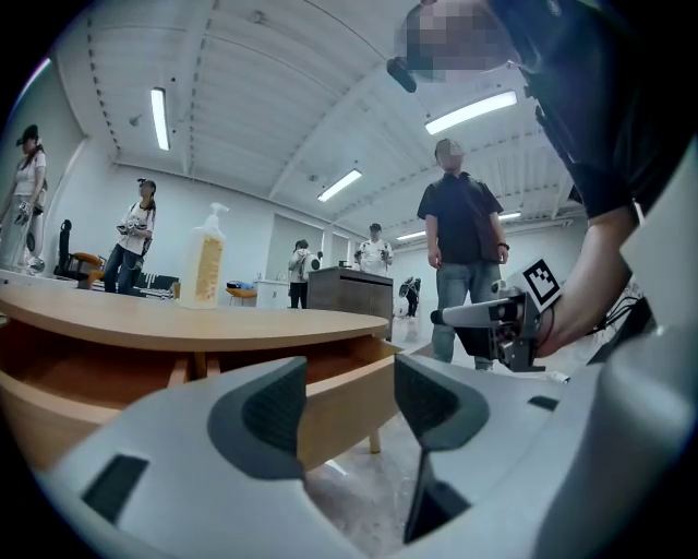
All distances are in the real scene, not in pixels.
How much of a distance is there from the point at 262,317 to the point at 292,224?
419.3cm

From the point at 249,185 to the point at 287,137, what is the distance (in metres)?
1.657

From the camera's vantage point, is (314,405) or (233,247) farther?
(233,247)

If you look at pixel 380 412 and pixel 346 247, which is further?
pixel 346 247

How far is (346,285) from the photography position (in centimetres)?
126.5

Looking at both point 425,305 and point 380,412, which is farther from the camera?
point 425,305

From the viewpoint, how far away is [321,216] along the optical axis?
171.58 inches

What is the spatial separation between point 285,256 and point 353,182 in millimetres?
2311

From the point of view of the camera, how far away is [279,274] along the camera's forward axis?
11.964 ft

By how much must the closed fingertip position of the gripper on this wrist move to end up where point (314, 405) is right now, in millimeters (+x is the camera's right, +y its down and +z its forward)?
(-40, 64, 18)

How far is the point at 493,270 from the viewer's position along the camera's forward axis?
2.376 ft

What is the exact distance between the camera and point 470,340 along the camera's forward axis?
0.698 feet

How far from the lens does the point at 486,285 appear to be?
734 mm

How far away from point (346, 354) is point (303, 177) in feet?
11.620

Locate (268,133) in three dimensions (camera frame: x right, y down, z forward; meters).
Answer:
(-1.241, -2.215, 1.883)

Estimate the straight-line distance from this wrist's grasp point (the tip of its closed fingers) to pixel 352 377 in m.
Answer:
0.076

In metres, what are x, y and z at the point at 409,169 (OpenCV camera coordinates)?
(1.105, -2.022, 2.643)

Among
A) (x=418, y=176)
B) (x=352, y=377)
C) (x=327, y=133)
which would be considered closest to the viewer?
(x=352, y=377)

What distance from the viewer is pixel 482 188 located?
817 mm

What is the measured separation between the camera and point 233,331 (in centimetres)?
19.5

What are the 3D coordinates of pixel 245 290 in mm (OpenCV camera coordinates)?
(-1914, 231, 2735)

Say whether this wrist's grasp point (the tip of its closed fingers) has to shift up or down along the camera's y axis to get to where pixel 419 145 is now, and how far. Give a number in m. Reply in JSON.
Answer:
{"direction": "up", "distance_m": 2.147}

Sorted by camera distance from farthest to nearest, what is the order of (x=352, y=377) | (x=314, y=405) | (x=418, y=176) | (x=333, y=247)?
1. (x=333, y=247)
2. (x=418, y=176)
3. (x=352, y=377)
4. (x=314, y=405)

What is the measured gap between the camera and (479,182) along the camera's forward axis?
833mm

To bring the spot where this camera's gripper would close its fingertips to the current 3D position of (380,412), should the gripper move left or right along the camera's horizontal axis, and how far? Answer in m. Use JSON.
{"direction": "right", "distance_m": 0.034}

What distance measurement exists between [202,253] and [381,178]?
3403 mm

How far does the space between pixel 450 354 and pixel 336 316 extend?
73.6 cm
